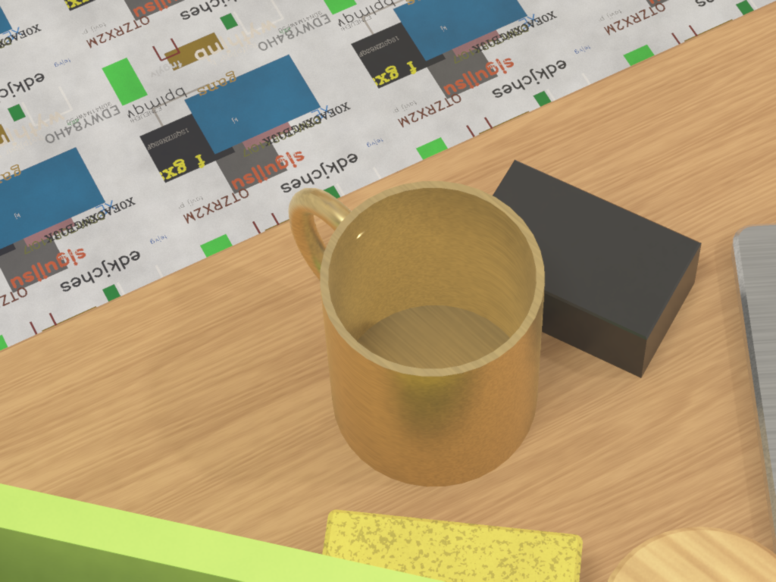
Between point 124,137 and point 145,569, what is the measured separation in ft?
3.591

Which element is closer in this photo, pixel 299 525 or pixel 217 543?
pixel 217 543

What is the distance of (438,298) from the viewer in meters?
0.947

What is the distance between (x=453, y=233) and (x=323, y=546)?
131 mm

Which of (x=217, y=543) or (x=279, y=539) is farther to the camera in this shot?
(x=279, y=539)

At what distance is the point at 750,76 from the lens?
100.7cm

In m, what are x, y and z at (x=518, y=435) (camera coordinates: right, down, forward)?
(0.051, 0.056, 0.914)

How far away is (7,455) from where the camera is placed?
92.8cm

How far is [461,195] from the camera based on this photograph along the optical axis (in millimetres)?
875

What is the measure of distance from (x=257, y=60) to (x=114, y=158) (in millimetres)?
134

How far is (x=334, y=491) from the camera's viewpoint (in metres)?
0.917

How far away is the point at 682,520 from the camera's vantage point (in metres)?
0.907

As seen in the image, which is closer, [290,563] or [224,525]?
[290,563]

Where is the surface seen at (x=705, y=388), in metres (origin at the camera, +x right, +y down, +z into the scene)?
(0.126, 0.039, 0.934)

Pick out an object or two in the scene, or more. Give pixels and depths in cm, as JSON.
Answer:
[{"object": "box", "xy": [602, 268], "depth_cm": 92.3}]

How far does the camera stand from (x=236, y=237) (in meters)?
1.700

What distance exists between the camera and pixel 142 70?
1773 millimetres

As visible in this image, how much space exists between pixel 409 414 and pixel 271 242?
0.139m
